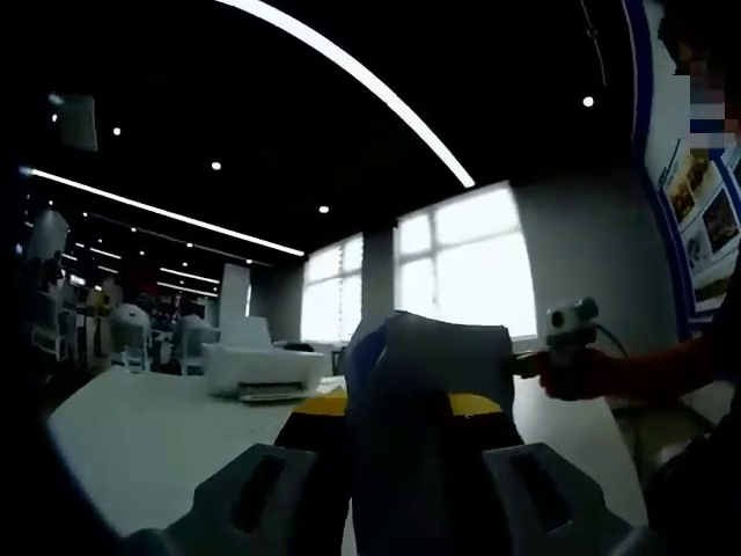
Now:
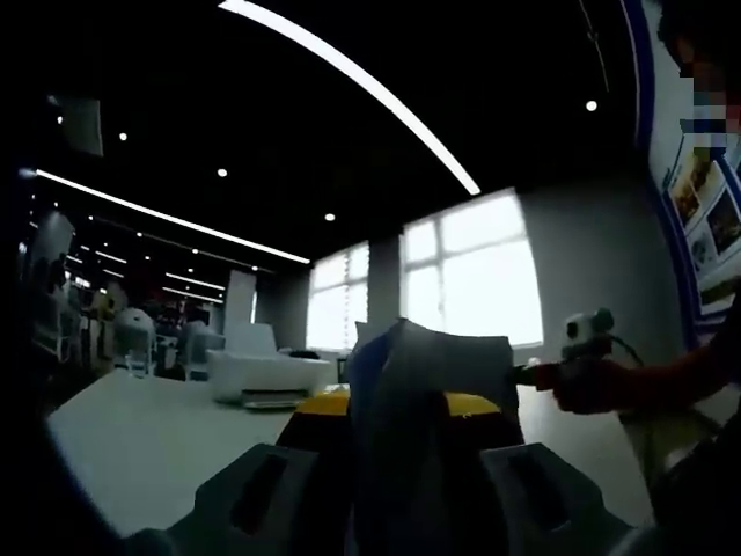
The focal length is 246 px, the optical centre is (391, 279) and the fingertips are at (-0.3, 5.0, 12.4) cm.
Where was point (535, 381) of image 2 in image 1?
[530, 372]
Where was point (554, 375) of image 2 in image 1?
[547, 365]
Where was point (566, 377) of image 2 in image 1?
[556, 365]
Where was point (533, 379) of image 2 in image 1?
[530, 370]
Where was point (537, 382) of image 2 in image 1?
[527, 373]
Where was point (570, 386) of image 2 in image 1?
[559, 377]
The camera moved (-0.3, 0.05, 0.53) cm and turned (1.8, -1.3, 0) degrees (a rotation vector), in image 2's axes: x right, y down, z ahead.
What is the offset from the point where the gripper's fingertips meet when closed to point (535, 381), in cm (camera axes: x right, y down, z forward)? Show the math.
Same point in image 1: (530, 372)
Lens distortion: too large to triangulate
Depth by eye ≈ 24.1 cm
Right of the camera ≈ 17.5 cm
Down from the camera ≈ 12.4 cm
From the fingertips = (right, down, depth) - fingertips = (17.5, 12.4, 24.1) - (-0.3, 5.0, 12.4) = (17.8, 7.4, 11.7) cm
Between the fingers? no
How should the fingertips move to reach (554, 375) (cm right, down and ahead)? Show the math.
Same point in image 1: (547, 365)
Lens distortion: too large to triangulate
Depth by eye ≈ 24.2 cm
Right of the camera ≈ 20.5 cm
Down from the camera ≈ 12.2 cm
From the fingertips = (right, down, depth) - fingertips = (20.5, 12.2, 24.2) - (-0.3, 5.0, 12.4) = (20.8, 7.2, 11.8) cm
Between the fingers? no
